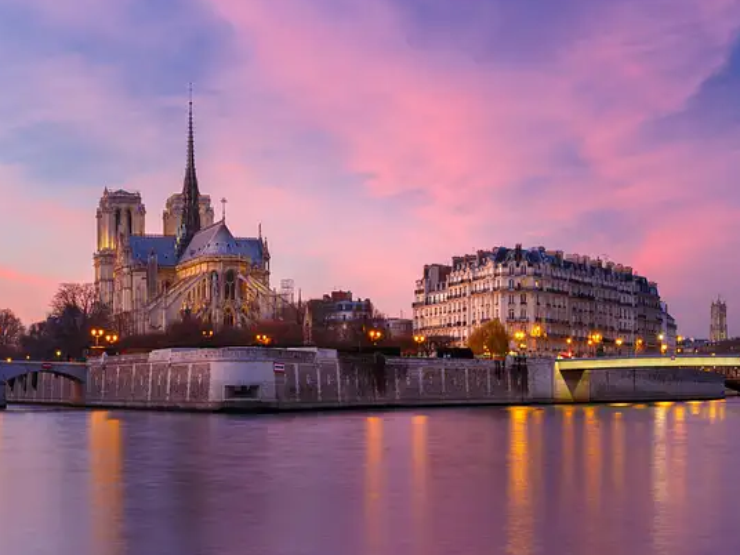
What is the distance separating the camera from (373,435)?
48587 mm

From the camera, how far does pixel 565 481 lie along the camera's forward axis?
26470 millimetres

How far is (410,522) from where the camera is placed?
19110mm

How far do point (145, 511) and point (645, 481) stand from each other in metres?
11.4

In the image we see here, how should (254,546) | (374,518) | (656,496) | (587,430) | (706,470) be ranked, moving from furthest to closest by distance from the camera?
(587,430) > (706,470) > (656,496) > (374,518) > (254,546)

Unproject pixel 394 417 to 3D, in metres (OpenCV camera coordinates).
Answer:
(1.37, 8.05, 71.38)

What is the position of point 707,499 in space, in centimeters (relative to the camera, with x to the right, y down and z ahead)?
(615, 404, 2290)

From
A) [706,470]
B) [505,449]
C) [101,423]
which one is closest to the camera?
[706,470]

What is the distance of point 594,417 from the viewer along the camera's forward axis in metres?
69.7

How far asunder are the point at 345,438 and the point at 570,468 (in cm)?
1714

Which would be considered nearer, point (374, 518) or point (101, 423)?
point (374, 518)

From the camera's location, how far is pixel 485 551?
16.0 metres

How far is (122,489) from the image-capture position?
24.5 metres

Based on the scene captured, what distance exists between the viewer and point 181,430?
53.7 metres

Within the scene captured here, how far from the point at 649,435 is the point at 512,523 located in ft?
99.0

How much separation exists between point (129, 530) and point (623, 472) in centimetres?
1442

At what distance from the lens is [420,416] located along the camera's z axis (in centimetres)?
7395

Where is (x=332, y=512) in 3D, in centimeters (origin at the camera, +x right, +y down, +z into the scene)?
(-63, 390, 2051)

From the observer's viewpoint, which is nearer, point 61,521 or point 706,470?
point 61,521

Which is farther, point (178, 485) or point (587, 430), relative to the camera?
point (587, 430)

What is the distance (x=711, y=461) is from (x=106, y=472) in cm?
1561

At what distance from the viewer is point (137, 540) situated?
16930 mm

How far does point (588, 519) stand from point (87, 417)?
56300mm
